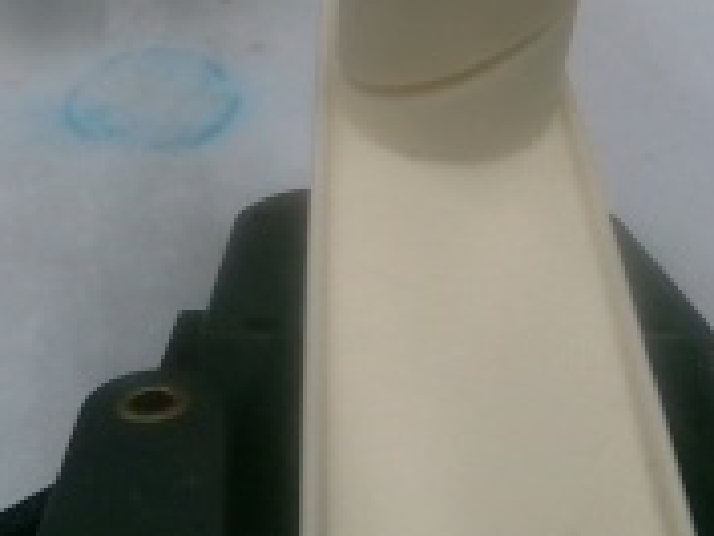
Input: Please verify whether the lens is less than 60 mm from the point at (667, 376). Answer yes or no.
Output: No
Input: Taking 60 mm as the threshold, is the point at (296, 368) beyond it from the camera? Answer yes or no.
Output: Yes
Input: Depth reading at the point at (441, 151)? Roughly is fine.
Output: 95 mm
